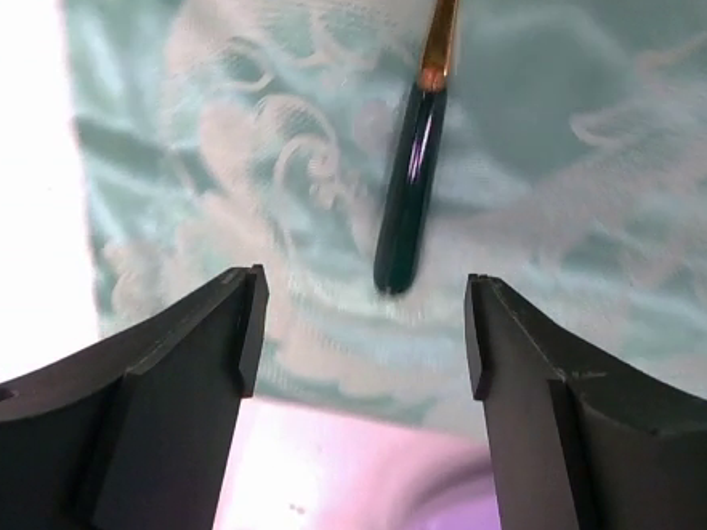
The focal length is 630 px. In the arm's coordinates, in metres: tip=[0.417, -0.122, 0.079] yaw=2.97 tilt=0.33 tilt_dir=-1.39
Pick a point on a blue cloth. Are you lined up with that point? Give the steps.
Blue cloth: pixel (669, 160)
Spot straight below the gripper: (390, 167)
Error right in the picture ≈ 0.083 m
Error up in the picture ≈ 0.009 m
Picture right, in the arm's axes = (cos(yaw), sin(yaw)) = (cos(2.97), sin(2.97)) = (-0.985, 0.171)
Picture up, in the arm's axes = (-sin(yaw), cos(yaw)) = (-0.171, -0.985)
Move = error right · picture right + error up · picture up = 0.083 · (-0.985, 0.171) + 0.009 · (-0.171, -0.985) = (-0.083, 0.005) m
Goal = tip + move = (0.417, -0.122) + (-0.083, 0.005) = (0.334, -0.117) m
Length of the move = √((-0.083)² + 0.005²) = 0.083 m
Lined up (within 0.02 m)? 0.083 ≥ 0.02, so no
